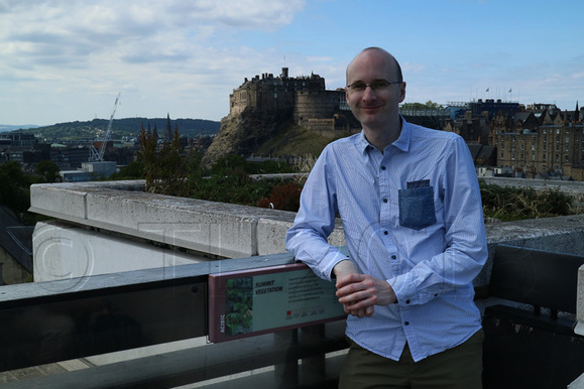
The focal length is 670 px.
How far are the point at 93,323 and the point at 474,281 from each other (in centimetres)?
175

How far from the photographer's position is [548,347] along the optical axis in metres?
2.65

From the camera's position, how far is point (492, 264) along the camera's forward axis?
10.2 feet

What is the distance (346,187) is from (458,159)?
1.37ft

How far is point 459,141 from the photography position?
243cm

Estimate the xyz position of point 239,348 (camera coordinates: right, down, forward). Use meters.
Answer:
(-0.19, 0.56, 2.44)

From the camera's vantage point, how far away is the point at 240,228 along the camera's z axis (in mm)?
4822

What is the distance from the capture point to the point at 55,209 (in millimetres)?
7876

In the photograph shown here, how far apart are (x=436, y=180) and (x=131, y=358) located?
4.02 feet

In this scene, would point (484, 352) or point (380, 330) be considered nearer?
point (380, 330)

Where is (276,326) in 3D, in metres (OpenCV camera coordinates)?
(-0.05, 0.47, 2.39)

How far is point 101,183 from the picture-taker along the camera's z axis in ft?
28.6

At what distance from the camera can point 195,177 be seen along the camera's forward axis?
8.51 metres

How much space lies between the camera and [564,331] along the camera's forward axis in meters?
2.60

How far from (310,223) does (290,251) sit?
0.45 ft

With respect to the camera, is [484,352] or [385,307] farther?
[484,352]

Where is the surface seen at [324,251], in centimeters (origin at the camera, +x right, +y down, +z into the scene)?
(11, 20, 237)

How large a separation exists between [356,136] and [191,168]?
6593 millimetres

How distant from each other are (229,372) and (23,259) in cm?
7113

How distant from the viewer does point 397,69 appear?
2528mm

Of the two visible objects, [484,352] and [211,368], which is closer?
[211,368]
